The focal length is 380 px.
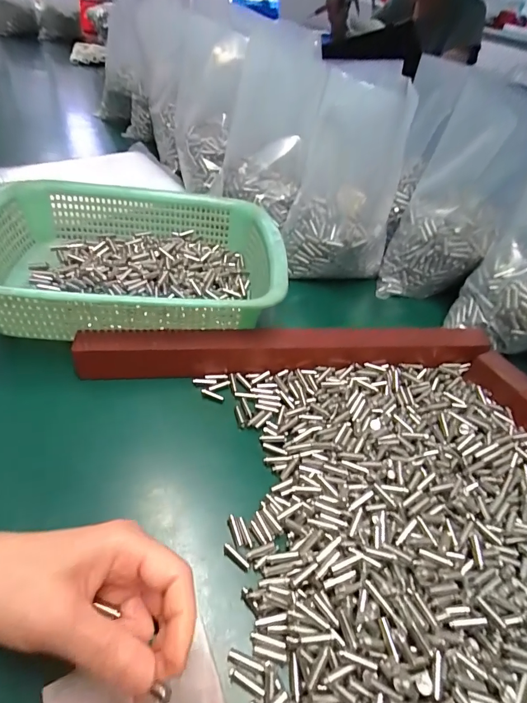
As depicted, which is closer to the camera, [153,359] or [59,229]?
[153,359]

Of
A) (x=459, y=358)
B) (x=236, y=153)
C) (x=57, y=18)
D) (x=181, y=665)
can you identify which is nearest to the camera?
(x=181, y=665)

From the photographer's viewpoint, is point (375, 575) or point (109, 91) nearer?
point (375, 575)

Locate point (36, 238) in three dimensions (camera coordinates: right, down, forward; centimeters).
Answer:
(-26.8, -13.4, 45.2)

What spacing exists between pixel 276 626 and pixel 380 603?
6.3 centimetres

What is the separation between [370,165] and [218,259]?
21.2 centimetres

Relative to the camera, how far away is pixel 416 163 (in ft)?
1.62

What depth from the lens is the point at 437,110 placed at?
0.45 metres

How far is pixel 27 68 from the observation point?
50.07 inches

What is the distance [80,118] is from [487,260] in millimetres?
1498

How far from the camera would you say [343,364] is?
0.39 metres

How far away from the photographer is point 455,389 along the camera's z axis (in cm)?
37.4

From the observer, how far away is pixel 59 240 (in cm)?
46.5

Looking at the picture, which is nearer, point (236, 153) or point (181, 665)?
point (181, 665)

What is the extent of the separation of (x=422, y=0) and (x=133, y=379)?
1390 millimetres

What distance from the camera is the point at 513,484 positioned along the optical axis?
31.2cm

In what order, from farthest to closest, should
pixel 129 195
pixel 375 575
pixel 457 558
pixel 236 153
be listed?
pixel 236 153, pixel 129 195, pixel 457 558, pixel 375 575

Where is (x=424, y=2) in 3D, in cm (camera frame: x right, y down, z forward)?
(46.1, -100.0, 109.9)

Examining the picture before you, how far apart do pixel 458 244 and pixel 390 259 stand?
8.4 cm

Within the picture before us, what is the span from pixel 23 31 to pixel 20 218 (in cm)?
122.9

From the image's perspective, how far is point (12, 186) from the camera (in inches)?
16.36

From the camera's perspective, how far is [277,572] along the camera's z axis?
0.815 ft

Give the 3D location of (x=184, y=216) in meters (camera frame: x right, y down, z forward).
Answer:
(-0.098, -0.168, 0.477)
